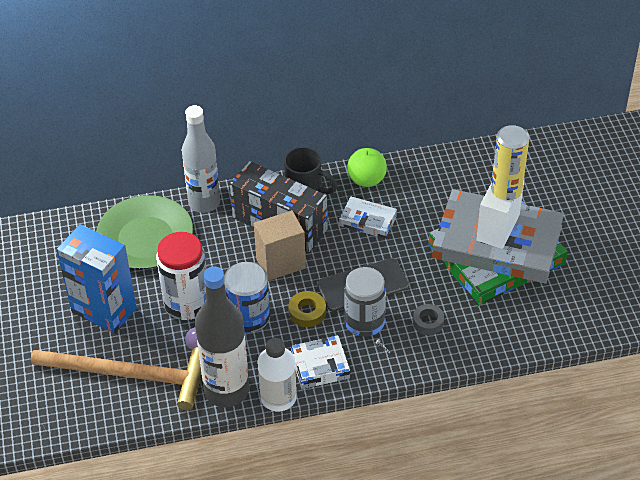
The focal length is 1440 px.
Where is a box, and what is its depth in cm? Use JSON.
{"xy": [97, 278], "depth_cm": 237.1}
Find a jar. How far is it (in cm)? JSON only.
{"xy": [364, 301], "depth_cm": 239.0}
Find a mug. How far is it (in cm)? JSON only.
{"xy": [307, 169], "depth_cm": 269.3}
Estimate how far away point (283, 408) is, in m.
2.363
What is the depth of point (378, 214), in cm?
261.7
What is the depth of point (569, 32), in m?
2.934
